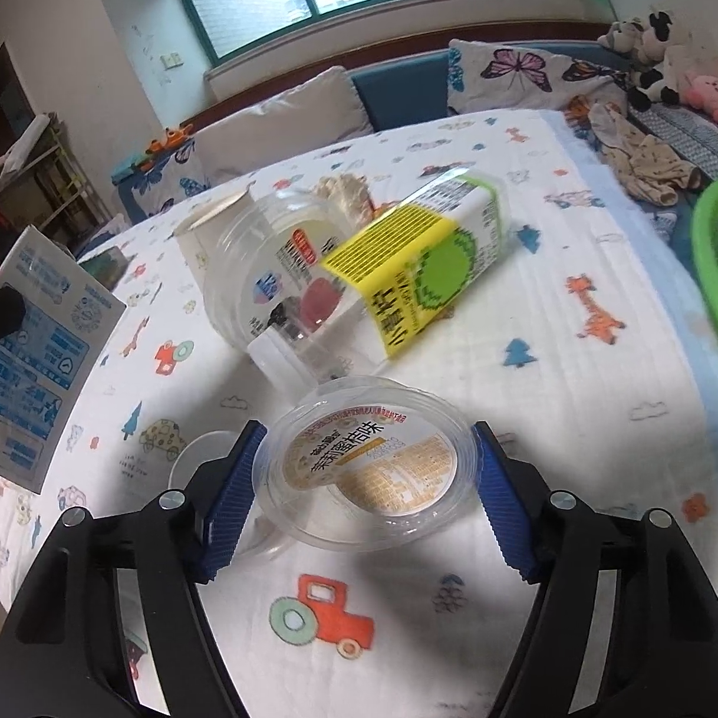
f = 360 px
Input: What's the grasp width for the yellow-labelled bottle in millimeters?
Output: Close to 60mm.
Input: Depth reading at the yellow-labelled bottle in millimeters?
Output: Approximately 169mm.
